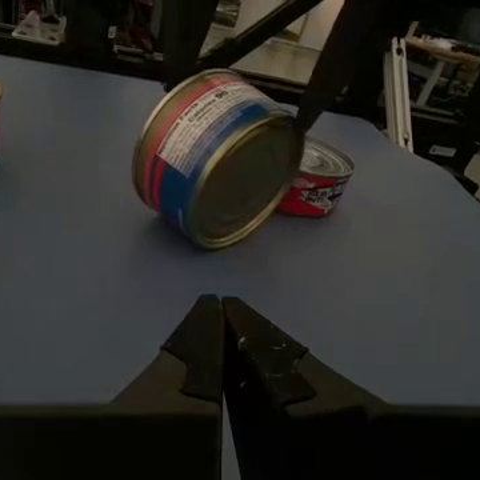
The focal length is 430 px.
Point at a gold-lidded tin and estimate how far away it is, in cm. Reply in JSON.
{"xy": [218, 154], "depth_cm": 18.8}
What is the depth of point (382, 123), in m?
0.57
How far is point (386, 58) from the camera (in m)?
0.54
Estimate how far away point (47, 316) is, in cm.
16.9
